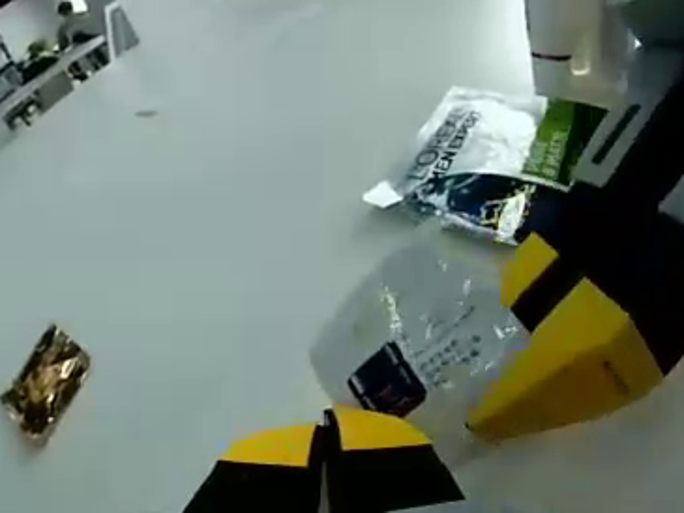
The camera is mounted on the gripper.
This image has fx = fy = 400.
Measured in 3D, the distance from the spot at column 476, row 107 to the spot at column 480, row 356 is 16 centimeters.
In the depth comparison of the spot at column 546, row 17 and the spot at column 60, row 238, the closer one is the spot at column 546, row 17.
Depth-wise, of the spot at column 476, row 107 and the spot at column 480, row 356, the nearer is the spot at column 480, row 356.
